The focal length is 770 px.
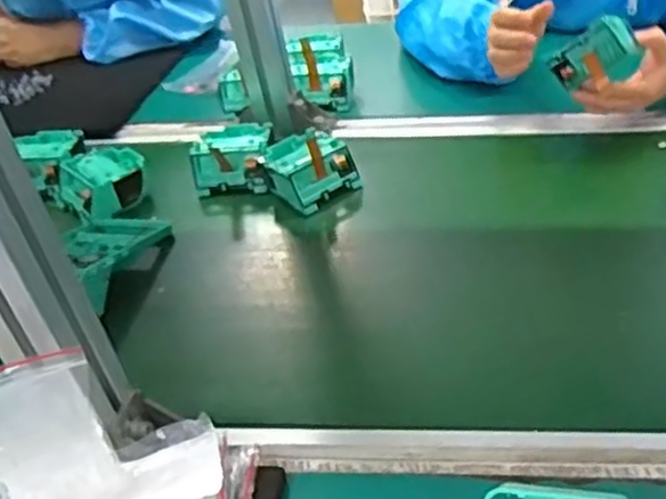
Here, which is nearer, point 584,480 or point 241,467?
point 584,480

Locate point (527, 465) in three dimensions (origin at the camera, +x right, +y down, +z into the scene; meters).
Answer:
(0.126, 0.139, 0.476)

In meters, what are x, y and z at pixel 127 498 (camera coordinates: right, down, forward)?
(-0.120, 0.151, 0.488)

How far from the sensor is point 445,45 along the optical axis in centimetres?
89.0

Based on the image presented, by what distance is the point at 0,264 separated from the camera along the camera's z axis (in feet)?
1.431

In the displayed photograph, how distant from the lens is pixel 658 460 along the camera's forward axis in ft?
1.506

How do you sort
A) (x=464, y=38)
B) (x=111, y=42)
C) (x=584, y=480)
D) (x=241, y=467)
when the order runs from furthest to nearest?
(x=111, y=42) > (x=464, y=38) > (x=241, y=467) > (x=584, y=480)

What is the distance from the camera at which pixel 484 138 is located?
82.5 cm

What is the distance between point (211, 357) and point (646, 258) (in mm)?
390

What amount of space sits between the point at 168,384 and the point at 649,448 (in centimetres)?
36.6

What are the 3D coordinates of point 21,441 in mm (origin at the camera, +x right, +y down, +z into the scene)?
(-174, 111, 476)

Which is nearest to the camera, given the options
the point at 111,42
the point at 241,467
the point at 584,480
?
the point at 584,480

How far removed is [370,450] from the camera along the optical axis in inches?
20.10

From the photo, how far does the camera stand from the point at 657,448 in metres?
0.470

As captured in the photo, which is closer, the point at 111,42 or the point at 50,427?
the point at 50,427

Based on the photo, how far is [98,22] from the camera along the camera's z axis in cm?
109.4

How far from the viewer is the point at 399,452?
1.656 feet

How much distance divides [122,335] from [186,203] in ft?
0.605

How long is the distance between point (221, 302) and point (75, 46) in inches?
23.08

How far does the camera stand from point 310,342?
2.258 ft

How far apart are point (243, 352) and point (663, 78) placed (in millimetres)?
481

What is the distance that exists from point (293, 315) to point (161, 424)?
191mm

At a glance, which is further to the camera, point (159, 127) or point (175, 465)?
point (159, 127)
